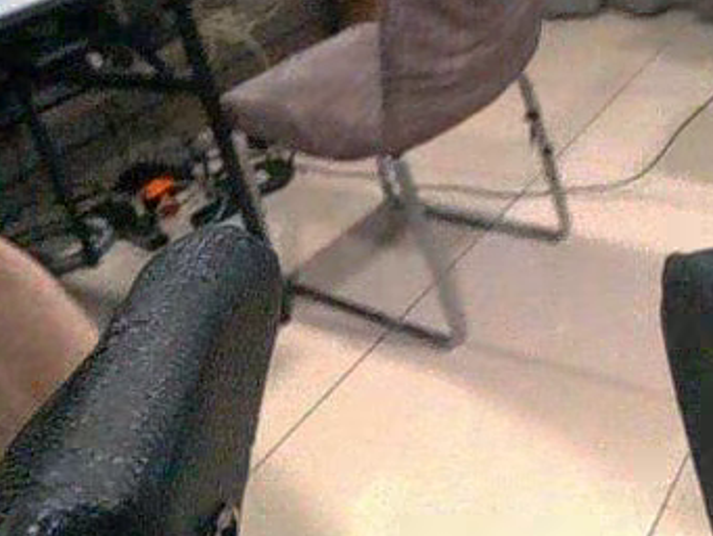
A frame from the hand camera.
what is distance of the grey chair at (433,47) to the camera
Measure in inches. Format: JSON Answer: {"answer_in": 45.5}
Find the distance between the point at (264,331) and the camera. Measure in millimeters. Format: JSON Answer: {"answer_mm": 96}
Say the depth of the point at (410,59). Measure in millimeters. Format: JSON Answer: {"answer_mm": 1148}
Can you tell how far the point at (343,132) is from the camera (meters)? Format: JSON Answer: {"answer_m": 1.259}
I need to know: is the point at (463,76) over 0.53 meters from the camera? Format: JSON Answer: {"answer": true}
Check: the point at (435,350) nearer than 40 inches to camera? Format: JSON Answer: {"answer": false}
